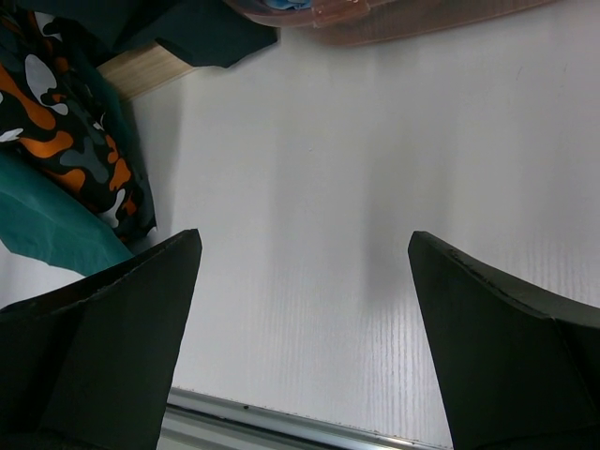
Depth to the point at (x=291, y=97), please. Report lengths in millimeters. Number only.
386

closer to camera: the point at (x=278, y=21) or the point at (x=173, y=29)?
point at (x=278, y=21)

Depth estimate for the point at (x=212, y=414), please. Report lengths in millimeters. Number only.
343

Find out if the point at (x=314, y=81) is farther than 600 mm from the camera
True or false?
False.

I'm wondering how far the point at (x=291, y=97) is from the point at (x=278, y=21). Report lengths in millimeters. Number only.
113

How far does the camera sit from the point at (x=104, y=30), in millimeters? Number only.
309

